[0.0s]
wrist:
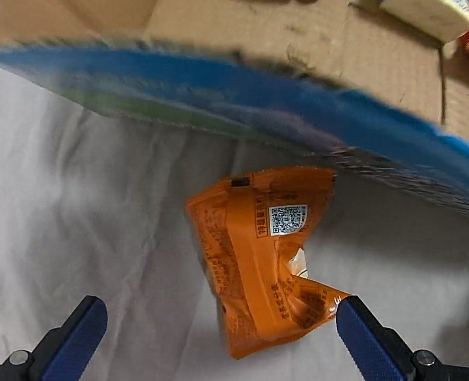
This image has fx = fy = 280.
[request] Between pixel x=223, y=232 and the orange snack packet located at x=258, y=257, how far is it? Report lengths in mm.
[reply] 19 mm
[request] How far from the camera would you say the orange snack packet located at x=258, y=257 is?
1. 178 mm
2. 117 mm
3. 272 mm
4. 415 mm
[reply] 2.
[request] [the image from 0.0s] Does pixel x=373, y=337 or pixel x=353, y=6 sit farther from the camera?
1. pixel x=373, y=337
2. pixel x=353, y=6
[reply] 2.
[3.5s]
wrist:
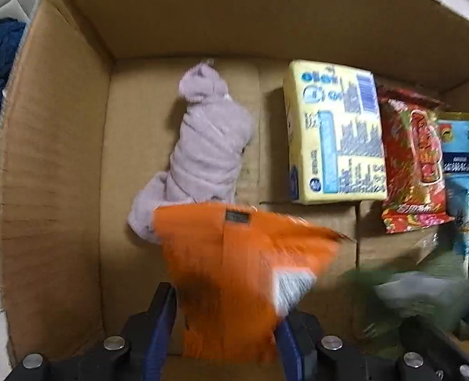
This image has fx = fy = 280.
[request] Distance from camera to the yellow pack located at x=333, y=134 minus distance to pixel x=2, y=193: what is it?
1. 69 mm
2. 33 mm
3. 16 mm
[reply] 1.
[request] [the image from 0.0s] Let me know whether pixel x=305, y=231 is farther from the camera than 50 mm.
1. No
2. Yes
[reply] 2.
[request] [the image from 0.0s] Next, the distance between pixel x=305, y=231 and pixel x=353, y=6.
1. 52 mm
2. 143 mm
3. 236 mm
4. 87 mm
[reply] 2.
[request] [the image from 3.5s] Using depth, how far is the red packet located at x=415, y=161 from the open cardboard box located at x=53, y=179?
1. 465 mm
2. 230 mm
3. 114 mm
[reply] 2.
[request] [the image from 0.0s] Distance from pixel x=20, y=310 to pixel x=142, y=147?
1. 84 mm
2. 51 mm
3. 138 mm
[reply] 3.
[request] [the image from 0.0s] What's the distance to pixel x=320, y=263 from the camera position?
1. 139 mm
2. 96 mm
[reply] 1.
